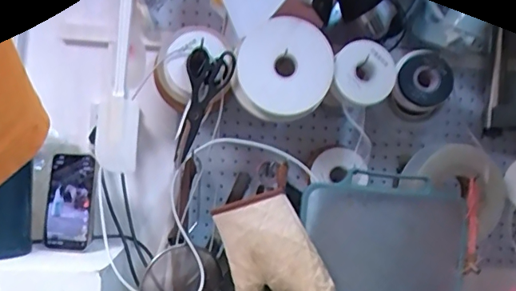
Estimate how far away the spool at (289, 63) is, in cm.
83.1
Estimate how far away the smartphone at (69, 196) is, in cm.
83.7
